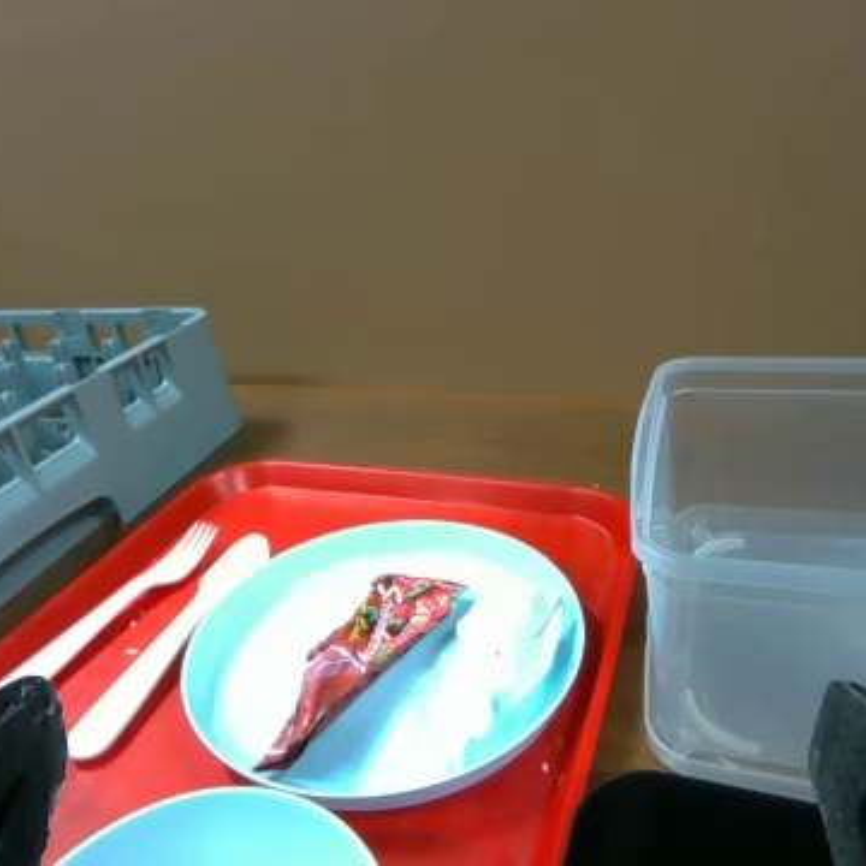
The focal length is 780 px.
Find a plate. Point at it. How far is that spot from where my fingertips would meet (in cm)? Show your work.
Where the fingertips would meet: at (436, 717), depth ≈ 9.5 cm
Plate: at (374, 766), depth ≈ 31.3 cm
Forward = object depth - fingertip depth = 31.3 - 9.5 = 21.8 cm
Right of the fingertips ≈ -2.5 cm
Down from the fingertips ≈ 10.0 cm
Total distance = √(forward² + right² + down²) = √(21.8² + (-2.5)² + 10.0²) = 24.1 cm
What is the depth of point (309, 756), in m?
0.320
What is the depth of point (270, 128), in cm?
62.3
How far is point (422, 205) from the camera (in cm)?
61.0
